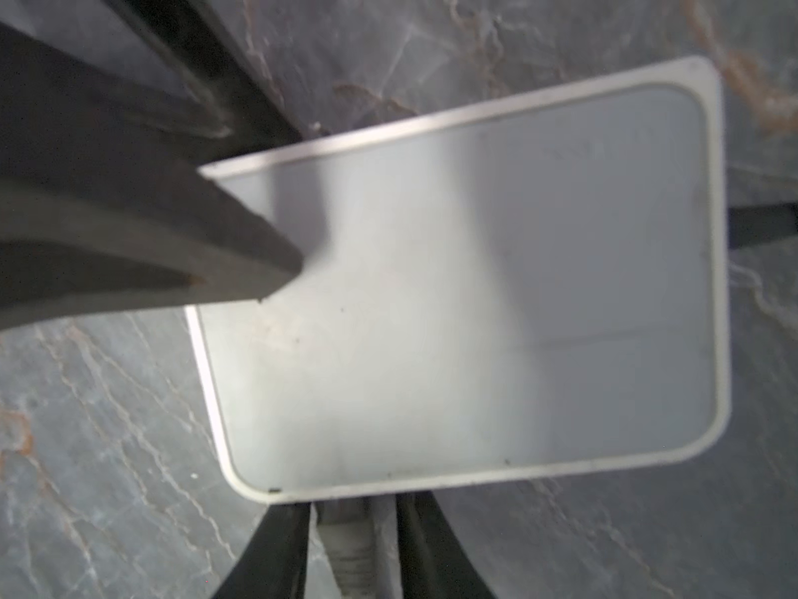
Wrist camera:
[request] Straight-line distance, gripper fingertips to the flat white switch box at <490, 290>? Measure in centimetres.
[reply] 6.4
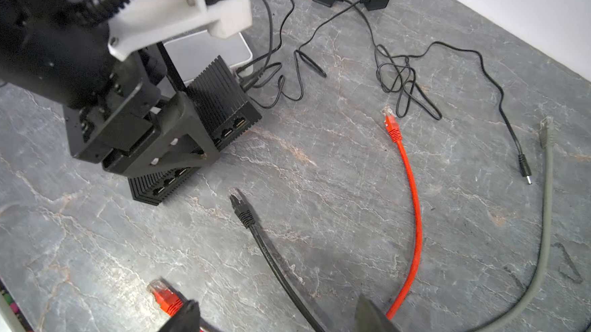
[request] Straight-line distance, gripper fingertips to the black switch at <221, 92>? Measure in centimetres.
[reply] 17.8
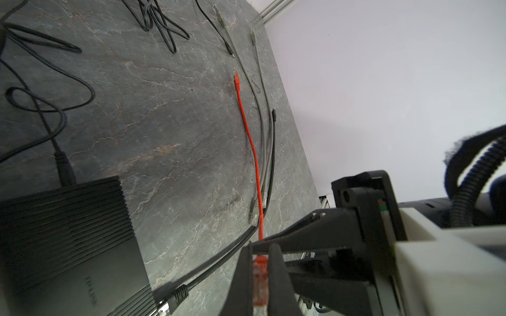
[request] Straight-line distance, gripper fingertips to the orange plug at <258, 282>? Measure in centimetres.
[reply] 1.2
